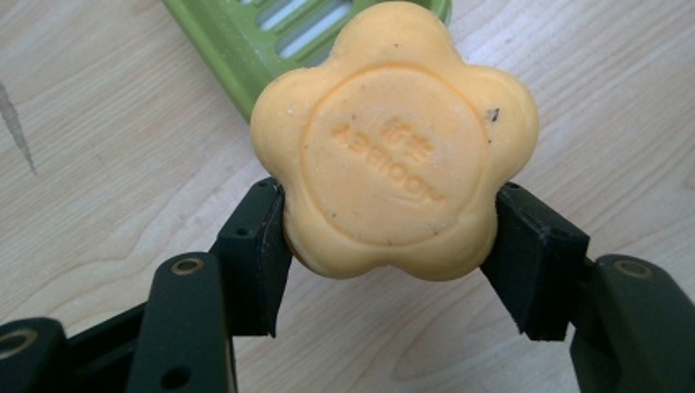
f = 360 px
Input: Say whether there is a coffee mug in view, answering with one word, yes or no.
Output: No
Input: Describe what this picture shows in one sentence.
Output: A black two-fingered gripper holds a flower-shaped, yellow-orange bar of soap above a light wood-grain surface, with a green slotted tray behind it.
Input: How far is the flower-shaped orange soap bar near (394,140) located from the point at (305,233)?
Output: 2.6cm
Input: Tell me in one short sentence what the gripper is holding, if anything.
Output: The gripper is holding a flower-shaped, yellow-orange bar of soap.
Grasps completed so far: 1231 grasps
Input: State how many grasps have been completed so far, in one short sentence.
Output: So far, 1231 grasps have been completed.
